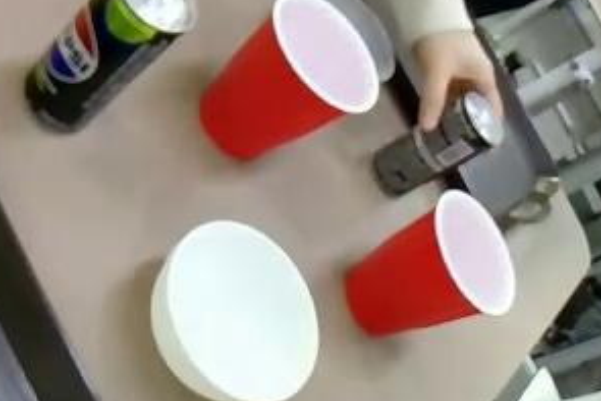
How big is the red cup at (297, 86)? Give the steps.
Actual size ≈ 13.3 cm
Opposite edges: (241, 160), (347, 23)
Size in the image = √((347 - 241)² + (160 - 23)²) = 173 px
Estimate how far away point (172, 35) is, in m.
0.38
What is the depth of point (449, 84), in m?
0.67
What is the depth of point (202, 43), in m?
0.58
